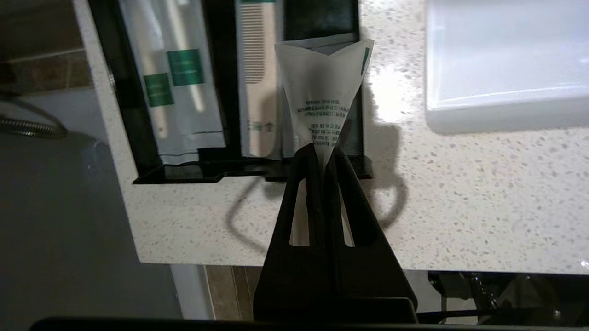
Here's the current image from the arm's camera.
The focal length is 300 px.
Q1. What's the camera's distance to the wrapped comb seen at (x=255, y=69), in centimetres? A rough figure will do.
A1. From where the picture was taken, the wrapped comb seen at (x=255, y=69) is about 25 centimetres away.

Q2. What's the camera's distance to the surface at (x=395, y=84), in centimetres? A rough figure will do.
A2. From where the picture was taken, the surface at (x=395, y=84) is about 25 centimetres away.

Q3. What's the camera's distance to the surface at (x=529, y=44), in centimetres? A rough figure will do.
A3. From where the picture was taken, the surface at (x=529, y=44) is about 23 centimetres away.

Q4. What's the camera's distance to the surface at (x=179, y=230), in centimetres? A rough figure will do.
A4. From where the picture was taken, the surface at (x=179, y=230) is about 33 centimetres away.

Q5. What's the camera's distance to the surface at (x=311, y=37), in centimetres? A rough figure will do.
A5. From where the picture was taken, the surface at (x=311, y=37) is about 23 centimetres away.

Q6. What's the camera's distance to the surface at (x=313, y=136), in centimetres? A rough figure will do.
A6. From where the picture was taken, the surface at (x=313, y=136) is about 12 centimetres away.

